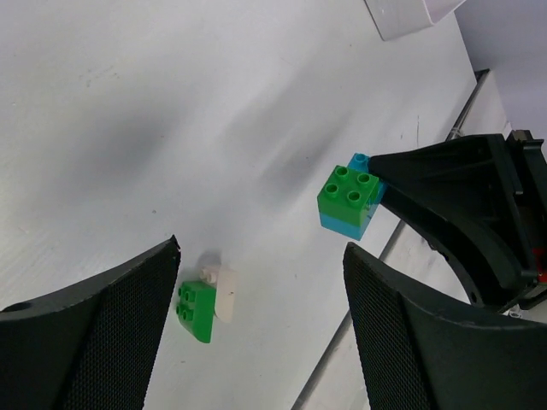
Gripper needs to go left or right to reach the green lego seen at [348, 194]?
right
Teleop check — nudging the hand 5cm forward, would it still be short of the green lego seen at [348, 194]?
Yes
